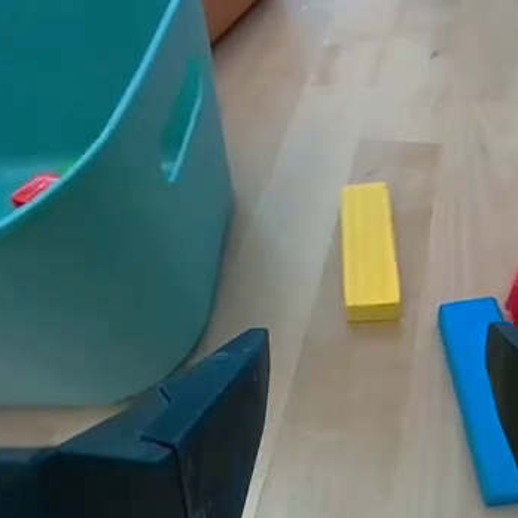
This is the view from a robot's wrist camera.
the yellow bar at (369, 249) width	2.4 cm
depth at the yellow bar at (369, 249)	22.0 cm
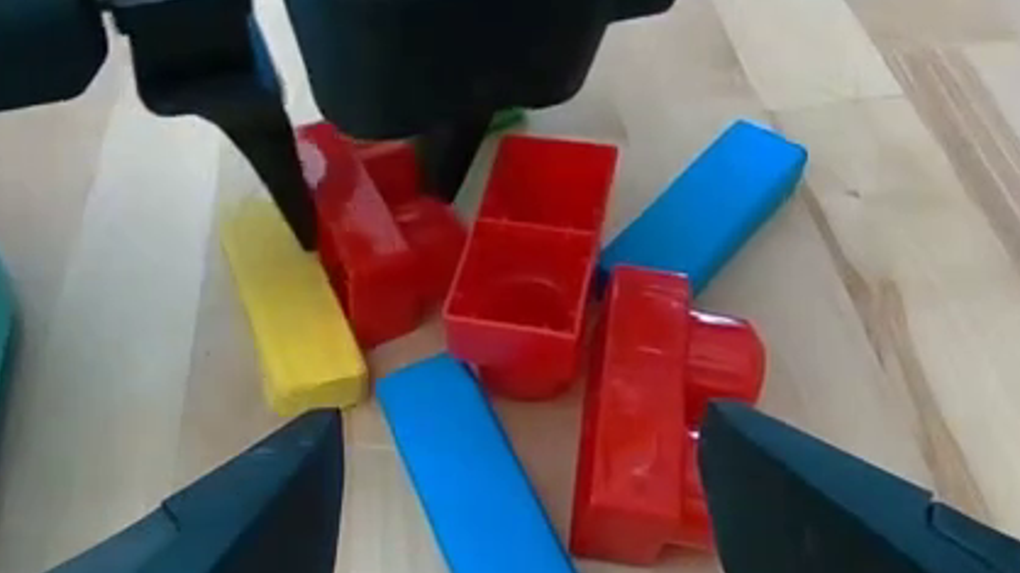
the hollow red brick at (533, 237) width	3.1 cm
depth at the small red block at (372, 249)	20.7 cm
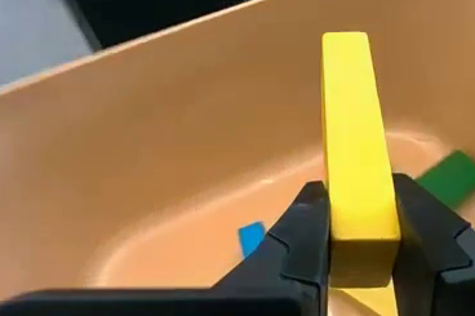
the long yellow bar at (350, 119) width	1.5 cm
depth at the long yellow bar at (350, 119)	10.9 cm
